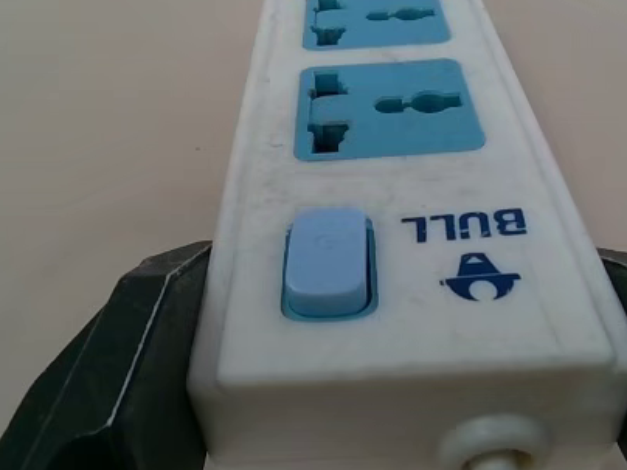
- What does the blue switch measure across?
- The breadth of the blue switch is about 0.01m.
- For this image, determine the depth of the blue switch.
- The camera's distance to the blue switch comes out to 0.08m.
- How far does the power strip at (413, 318) lie from the point of view of this shot?
- From the lens, the power strip at (413, 318) is about 0.08m away.
